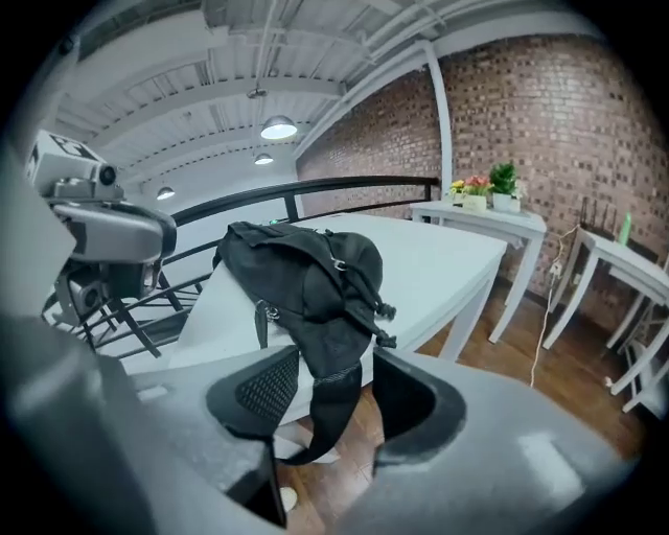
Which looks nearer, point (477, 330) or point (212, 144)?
point (477, 330)

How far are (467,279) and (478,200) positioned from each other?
0.81 metres

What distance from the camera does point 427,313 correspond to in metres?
0.14

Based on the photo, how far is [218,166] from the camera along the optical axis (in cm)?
410.5

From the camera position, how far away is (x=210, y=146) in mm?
2701

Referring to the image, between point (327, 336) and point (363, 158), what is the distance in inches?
118.92

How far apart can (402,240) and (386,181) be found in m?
1.10

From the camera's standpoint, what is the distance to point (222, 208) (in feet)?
2.42

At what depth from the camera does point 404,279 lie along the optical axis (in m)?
0.20

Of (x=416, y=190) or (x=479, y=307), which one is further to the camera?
(x=416, y=190)

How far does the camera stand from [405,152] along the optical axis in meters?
1.66

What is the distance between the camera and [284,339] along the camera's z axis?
0.13m

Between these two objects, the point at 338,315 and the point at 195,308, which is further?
the point at 195,308

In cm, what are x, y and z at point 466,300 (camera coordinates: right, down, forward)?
(19.4, 4.4, 19.7)

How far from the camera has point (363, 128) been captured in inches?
80.39

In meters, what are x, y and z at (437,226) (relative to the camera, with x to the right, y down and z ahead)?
(0.301, -0.135, 0.420)

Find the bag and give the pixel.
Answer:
[303, 277]

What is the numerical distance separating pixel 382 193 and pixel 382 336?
262.9cm
